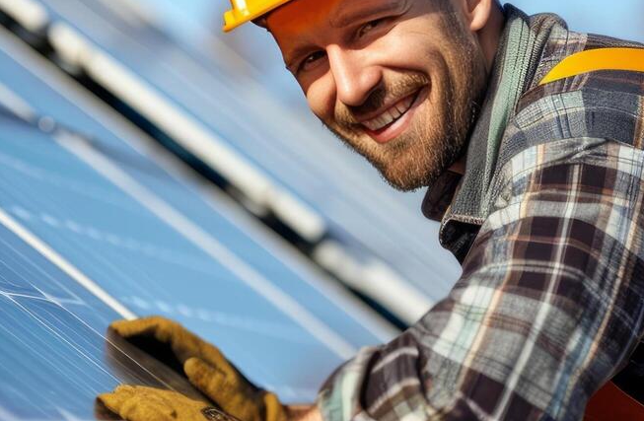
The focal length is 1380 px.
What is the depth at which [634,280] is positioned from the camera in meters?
2.33

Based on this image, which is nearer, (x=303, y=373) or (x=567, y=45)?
(x=567, y=45)

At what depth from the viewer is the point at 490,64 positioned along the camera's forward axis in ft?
10.3

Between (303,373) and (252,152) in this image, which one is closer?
(303,373)

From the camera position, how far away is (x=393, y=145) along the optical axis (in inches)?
123

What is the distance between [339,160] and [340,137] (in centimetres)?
683

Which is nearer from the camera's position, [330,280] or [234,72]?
[330,280]

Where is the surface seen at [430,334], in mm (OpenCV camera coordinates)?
(181, 207, 2281)

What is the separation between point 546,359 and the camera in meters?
2.21

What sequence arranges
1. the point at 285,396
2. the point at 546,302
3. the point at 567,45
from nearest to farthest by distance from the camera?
the point at 546,302 → the point at 567,45 → the point at 285,396

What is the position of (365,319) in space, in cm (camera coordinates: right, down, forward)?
(17, 44, 547)

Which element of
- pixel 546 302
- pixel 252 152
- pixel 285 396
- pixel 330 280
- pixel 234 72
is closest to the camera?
pixel 546 302

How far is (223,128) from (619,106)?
4.61 metres

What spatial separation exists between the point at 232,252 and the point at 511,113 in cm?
225

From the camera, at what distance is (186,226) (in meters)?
5.13

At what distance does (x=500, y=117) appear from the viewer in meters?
3.04

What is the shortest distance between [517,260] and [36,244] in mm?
1629

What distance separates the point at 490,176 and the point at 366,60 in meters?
0.37

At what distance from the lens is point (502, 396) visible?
219cm

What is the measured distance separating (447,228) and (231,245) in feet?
7.26

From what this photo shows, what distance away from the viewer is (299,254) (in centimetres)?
595

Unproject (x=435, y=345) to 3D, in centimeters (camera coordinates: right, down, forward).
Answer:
(19, 22, 226)

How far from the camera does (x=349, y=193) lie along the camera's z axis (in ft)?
26.5
